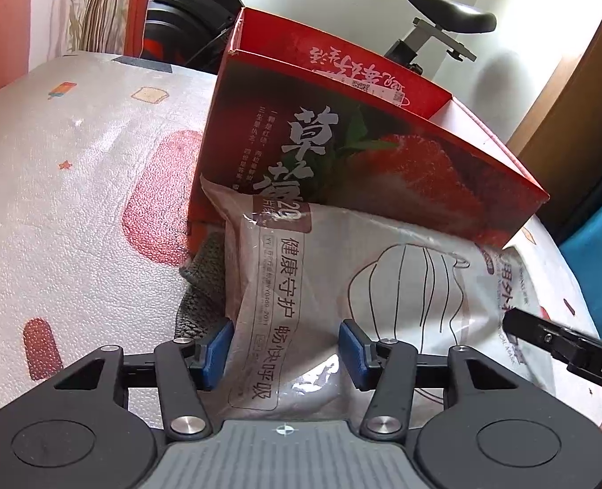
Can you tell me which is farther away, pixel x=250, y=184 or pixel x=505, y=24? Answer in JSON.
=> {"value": "pixel x=505, y=24"}
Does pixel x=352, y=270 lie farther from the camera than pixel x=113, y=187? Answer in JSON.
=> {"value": false}
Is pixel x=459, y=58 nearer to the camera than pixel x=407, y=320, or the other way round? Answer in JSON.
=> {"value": "pixel x=407, y=320"}
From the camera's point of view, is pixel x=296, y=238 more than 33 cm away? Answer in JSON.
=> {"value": false}
